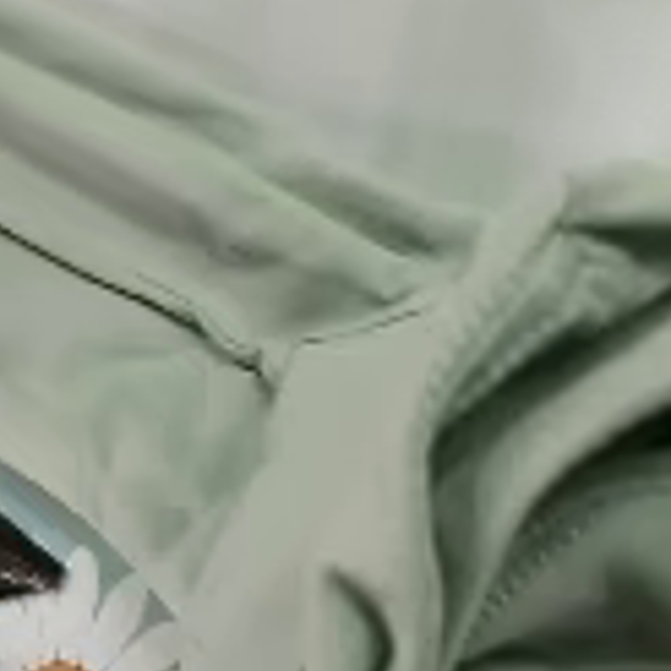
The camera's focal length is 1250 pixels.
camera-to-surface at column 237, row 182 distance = 15 inches
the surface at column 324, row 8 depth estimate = 15 inches
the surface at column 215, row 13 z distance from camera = 16 inches
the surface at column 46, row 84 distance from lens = 16 inches
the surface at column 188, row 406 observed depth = 16 inches
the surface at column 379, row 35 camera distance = 15 inches
